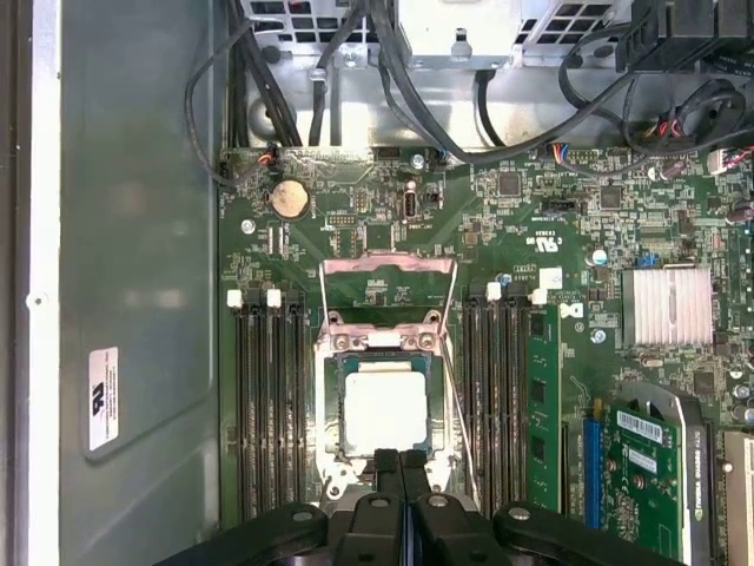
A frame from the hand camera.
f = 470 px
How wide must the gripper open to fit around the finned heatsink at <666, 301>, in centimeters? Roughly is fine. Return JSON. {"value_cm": 5}
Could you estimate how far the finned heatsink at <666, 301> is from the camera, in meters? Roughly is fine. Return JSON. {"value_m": 0.25}
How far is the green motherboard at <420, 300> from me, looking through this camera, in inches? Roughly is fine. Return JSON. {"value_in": 10}
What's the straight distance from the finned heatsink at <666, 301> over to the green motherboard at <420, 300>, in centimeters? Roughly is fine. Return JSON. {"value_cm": 14}
